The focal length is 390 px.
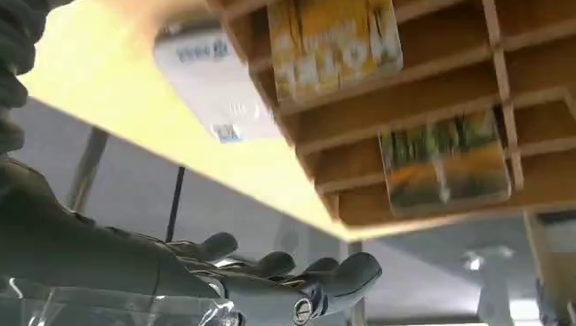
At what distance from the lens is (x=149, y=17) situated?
0.270 meters

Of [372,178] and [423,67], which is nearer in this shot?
[423,67]

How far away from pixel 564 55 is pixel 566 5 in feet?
0.072

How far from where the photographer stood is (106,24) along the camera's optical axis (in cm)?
27.6

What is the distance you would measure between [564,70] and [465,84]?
3.6 centimetres

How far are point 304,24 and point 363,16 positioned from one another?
26 mm

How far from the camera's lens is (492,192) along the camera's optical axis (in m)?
0.161

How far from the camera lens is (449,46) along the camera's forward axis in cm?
15.4

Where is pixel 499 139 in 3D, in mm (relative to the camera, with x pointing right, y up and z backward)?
(92, 10, -168)

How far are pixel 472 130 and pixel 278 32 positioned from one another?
3.86 inches

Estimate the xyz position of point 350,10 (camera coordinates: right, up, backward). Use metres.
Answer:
(0.025, 0.062, -0.157)

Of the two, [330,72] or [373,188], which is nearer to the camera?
[330,72]

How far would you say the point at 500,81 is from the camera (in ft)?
0.512

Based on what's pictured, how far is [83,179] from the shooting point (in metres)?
1.344

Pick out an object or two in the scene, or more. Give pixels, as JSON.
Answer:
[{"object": "wooden card rack", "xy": [475, 70]}]

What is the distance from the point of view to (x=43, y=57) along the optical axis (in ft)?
1.009

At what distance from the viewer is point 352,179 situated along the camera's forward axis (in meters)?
0.219
